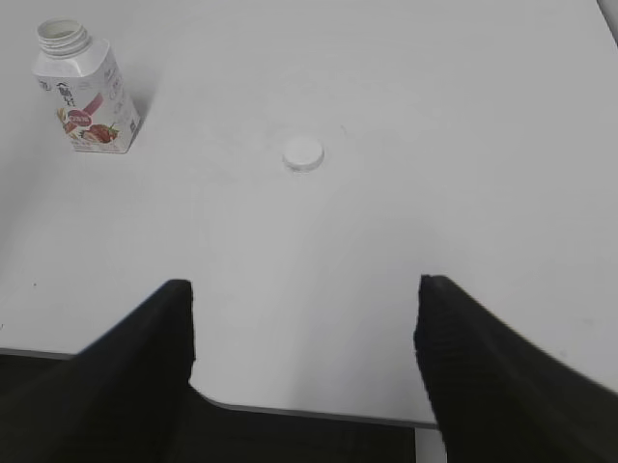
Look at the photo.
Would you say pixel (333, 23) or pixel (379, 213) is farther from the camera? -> Pixel (333, 23).
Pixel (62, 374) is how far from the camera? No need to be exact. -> ~77 mm.
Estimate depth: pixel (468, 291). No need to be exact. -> ~368 mm.
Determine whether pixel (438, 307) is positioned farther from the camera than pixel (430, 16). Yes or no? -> No.
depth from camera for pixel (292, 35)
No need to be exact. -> ~554 mm.
